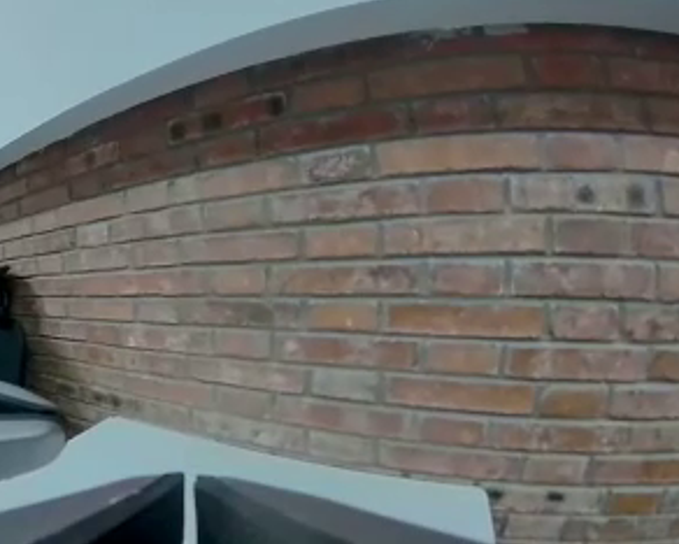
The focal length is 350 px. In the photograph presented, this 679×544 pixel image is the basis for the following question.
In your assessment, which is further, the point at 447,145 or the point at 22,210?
the point at 22,210

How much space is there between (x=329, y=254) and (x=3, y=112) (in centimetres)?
73.6

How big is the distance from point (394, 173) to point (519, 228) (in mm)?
193

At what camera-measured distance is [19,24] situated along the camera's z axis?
45.9 cm

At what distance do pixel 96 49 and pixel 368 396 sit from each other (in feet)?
2.396

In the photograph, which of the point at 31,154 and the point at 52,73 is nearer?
the point at 52,73

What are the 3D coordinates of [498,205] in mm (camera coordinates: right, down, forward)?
(227, -93, 521)

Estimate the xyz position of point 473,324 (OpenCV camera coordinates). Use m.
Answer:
(0.198, 0.073, 0.539)

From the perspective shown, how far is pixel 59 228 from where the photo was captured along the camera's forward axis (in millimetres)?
654

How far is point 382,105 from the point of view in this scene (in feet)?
1.741

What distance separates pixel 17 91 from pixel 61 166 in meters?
0.206

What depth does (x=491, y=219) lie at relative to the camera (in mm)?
524

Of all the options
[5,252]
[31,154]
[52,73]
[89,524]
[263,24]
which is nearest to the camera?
[89,524]

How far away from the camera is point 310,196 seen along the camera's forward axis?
0.561 m

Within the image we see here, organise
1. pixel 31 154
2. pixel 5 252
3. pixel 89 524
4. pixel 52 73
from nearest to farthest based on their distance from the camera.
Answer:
pixel 89 524 → pixel 52 73 → pixel 31 154 → pixel 5 252

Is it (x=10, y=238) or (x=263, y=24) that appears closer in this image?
(x=263, y=24)

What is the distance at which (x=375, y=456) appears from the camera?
0.577 metres

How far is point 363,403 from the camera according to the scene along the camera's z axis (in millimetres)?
574

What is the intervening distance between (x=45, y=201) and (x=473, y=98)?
0.908m

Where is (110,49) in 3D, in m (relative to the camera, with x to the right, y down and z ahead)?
(-0.329, -0.374, 0.438)

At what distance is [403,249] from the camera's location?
547 millimetres

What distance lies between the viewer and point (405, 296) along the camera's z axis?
0.552 m

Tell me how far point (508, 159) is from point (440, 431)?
0.411 m
